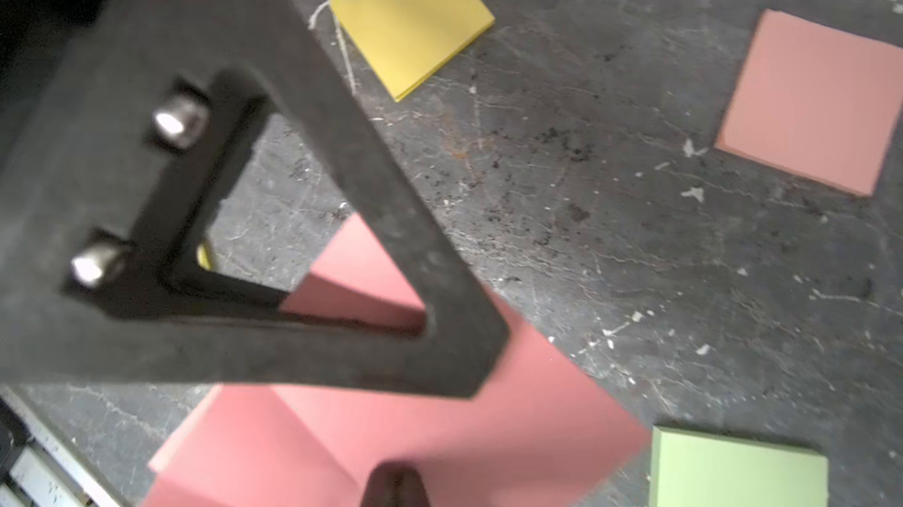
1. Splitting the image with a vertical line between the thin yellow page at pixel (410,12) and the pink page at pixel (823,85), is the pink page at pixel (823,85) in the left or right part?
Right
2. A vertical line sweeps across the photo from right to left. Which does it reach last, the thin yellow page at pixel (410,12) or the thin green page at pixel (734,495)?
The thin yellow page
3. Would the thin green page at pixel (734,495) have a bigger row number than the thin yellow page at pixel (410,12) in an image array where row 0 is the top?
Yes
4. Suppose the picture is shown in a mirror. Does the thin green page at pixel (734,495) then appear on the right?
No
